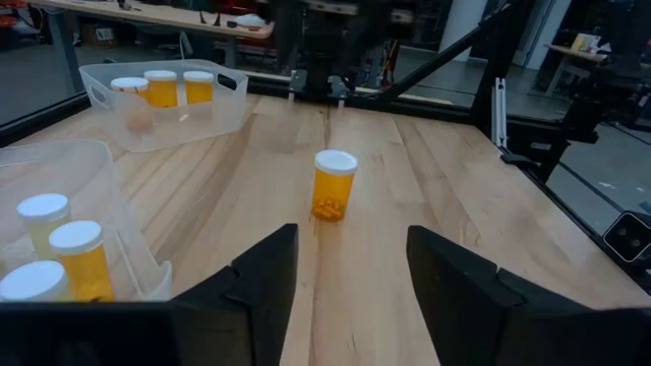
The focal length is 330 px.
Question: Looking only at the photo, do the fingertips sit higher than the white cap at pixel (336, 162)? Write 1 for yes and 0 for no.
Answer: 0

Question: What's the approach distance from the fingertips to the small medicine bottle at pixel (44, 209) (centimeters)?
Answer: 9.9

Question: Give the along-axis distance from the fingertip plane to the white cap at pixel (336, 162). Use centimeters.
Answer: 22.4

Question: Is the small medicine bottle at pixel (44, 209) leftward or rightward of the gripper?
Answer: left

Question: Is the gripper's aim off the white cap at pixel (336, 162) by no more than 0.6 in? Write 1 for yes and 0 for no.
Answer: 0

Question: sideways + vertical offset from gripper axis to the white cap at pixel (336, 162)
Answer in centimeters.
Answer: 0.3 left, 3.5 down

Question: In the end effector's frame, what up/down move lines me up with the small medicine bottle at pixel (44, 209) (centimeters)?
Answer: 3.3 down

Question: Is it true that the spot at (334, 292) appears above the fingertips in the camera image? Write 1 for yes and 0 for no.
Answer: 0

